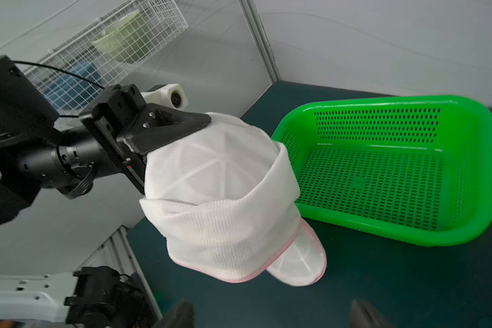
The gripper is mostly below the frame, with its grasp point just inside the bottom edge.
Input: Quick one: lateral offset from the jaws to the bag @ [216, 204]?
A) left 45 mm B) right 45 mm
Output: A) left 45 mm
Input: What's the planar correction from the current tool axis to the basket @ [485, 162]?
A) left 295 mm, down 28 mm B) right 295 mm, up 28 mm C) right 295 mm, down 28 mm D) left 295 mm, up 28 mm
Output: C) right 295 mm, down 28 mm
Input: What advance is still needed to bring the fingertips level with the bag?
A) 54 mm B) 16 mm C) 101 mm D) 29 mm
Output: C) 101 mm
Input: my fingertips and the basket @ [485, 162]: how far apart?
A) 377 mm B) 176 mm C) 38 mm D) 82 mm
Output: A) 377 mm
